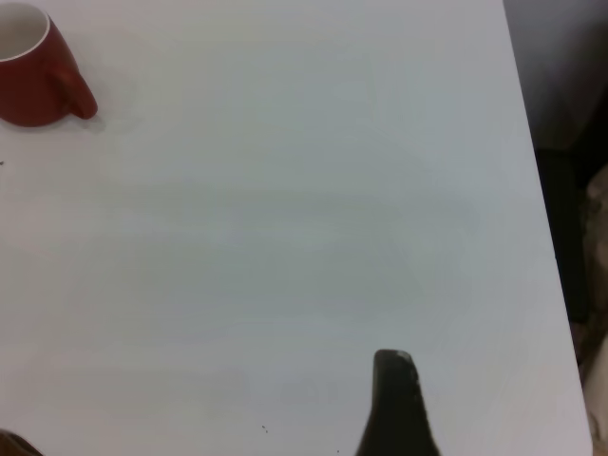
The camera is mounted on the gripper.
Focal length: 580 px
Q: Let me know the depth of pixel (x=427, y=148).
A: Depth: 0.579m.
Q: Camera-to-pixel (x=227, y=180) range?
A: Looks like 0.551m.
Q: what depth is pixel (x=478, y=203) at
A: 0.549m from the camera.
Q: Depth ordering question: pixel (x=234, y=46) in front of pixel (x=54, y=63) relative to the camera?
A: no
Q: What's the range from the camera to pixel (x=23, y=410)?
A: 0.443m or so.
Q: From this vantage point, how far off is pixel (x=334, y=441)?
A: I'd say 0.440m.
